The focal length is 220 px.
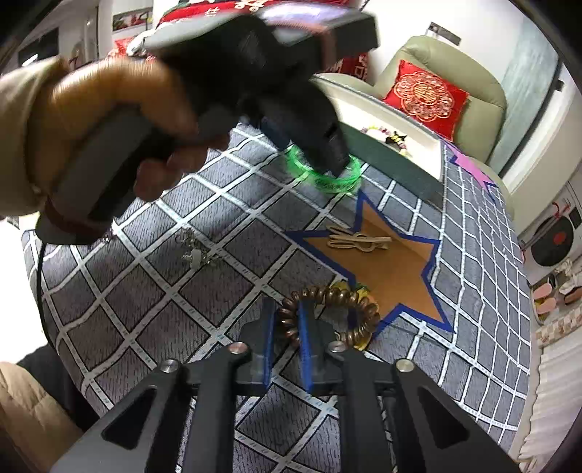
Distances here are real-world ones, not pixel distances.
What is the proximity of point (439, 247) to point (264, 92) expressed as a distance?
220 millimetres

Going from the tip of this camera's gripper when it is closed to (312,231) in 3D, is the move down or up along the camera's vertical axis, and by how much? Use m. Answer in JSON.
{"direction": "up", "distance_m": 0.050}

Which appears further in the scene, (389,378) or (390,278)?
(390,278)

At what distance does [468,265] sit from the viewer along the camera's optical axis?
0.632ft

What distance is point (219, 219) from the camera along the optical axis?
16.6 cm

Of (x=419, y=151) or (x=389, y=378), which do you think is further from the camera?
(x=419, y=151)

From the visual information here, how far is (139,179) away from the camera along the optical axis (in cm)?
8.6

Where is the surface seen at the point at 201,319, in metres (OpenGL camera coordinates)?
(-0.051, -0.043, -0.124)

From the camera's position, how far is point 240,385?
6.5cm

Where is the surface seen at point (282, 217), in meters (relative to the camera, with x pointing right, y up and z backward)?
(-0.002, 0.025, -0.178)

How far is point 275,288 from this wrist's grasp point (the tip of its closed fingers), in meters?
0.020

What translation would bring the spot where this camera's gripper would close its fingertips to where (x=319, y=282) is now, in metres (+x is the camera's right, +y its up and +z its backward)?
(0.023, 0.013, -0.023)

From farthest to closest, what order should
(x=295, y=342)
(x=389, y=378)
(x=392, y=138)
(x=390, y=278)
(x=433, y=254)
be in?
(x=392, y=138)
(x=433, y=254)
(x=390, y=278)
(x=295, y=342)
(x=389, y=378)

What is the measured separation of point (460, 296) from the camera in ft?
0.547

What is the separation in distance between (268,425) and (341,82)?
41.09 inches

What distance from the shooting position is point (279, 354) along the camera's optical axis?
0.398 ft

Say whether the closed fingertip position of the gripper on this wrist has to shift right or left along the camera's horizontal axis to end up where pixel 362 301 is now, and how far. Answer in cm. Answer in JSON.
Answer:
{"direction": "right", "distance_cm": 4.9}

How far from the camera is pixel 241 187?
18.9 cm

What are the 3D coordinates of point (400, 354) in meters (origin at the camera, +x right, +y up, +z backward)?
(0.082, -0.075, -0.131)

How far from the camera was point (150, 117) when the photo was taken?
0.070 metres

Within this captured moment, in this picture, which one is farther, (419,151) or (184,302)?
(419,151)

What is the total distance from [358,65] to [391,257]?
168.1cm

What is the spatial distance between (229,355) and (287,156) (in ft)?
0.666

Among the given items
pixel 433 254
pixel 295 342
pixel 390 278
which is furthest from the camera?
pixel 433 254

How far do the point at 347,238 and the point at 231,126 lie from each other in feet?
0.395

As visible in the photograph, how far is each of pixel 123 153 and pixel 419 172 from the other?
0.271 meters

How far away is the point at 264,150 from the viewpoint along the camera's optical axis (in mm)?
224
